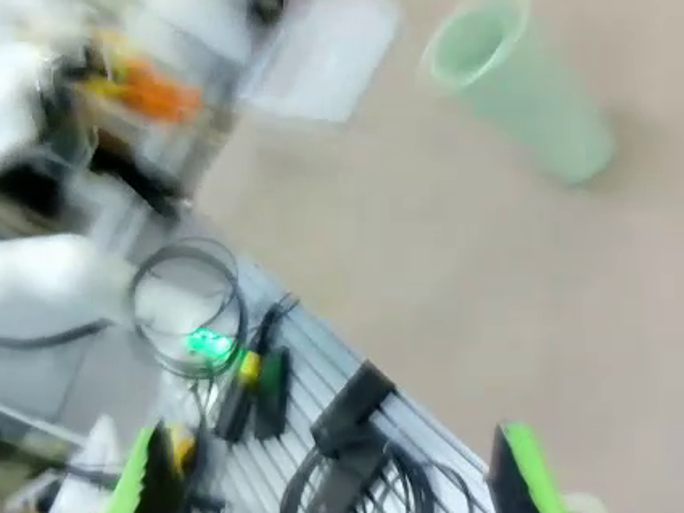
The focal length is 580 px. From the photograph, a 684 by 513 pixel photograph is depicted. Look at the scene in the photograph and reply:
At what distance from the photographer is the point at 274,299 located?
101.7 cm

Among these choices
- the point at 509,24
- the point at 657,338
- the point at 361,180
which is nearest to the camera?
the point at 657,338

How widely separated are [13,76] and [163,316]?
551 mm

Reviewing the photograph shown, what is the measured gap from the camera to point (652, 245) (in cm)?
39.3

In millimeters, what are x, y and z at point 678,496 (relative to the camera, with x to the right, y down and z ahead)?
(212, 149, 302)

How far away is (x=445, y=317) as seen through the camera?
523mm

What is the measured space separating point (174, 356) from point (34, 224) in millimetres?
3289

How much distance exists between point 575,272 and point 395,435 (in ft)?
1.146

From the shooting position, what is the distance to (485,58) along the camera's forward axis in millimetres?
442

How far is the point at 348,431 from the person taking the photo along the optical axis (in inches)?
28.56

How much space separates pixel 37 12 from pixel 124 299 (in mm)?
3643

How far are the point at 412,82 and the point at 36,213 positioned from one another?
146.01 inches

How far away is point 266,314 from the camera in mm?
1004

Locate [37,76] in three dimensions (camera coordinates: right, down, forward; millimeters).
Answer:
(-580, -348, 975)

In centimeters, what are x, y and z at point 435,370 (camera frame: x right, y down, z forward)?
(8.2, 10.0, 50.1)

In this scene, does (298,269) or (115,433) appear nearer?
(298,269)

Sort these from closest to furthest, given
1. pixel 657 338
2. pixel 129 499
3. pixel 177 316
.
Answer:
pixel 129 499 → pixel 657 338 → pixel 177 316

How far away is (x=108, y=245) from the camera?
4254 millimetres

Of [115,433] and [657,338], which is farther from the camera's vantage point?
[115,433]

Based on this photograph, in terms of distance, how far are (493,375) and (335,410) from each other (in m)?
0.356

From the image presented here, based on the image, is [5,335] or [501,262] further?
[5,335]

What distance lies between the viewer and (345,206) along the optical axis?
0.727 m

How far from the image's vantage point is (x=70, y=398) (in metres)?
4.047
